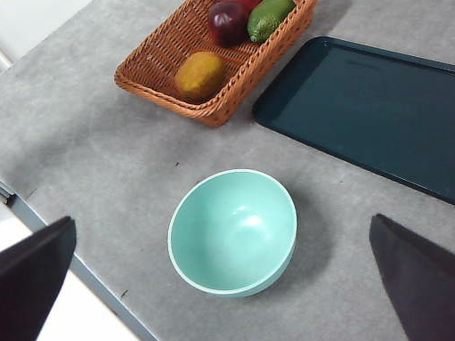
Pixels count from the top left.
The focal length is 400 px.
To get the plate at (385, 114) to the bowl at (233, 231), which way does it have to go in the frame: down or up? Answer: Down.
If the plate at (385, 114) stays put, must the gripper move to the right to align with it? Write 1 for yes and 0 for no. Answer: 1
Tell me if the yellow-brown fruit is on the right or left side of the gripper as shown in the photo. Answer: Left.
